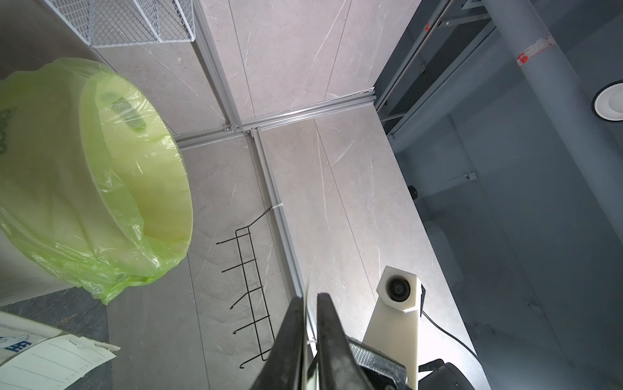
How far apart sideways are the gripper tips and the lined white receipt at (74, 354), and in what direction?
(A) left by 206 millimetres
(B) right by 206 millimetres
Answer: A
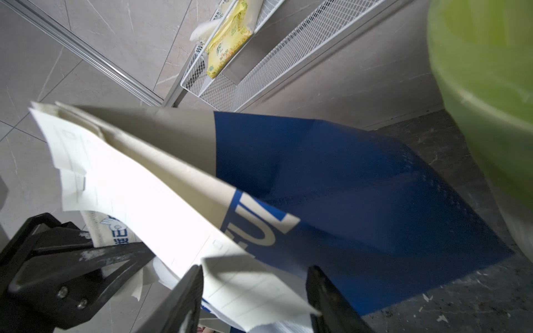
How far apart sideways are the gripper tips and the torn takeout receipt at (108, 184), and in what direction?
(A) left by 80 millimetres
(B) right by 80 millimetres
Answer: A
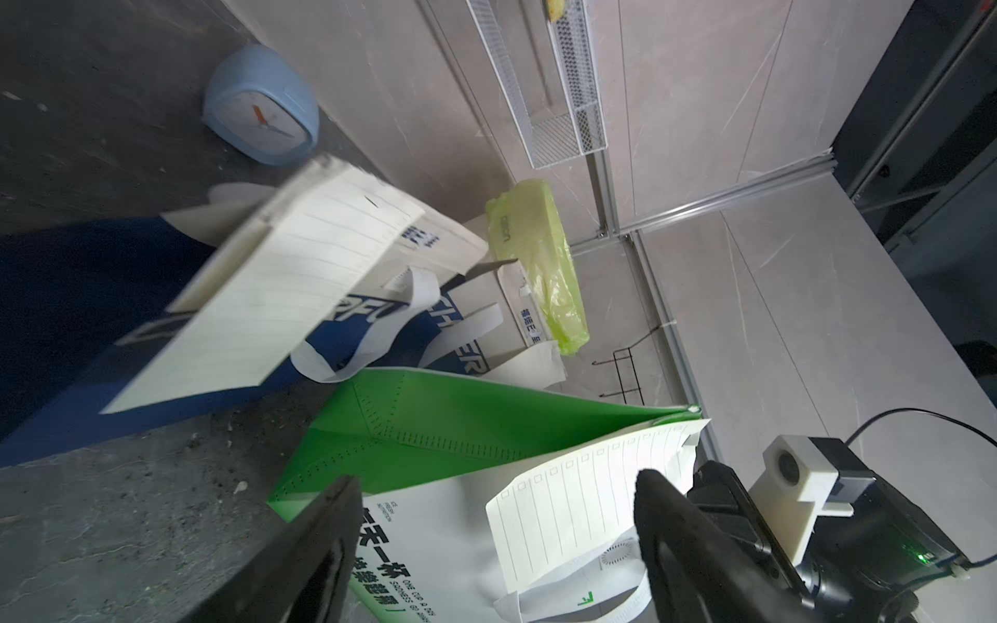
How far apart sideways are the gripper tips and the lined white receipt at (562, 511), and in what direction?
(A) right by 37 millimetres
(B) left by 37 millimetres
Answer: A
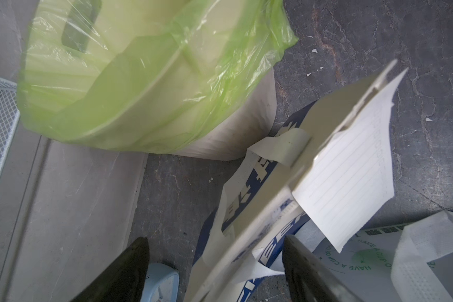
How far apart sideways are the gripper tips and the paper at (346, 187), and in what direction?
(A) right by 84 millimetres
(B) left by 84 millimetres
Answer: A
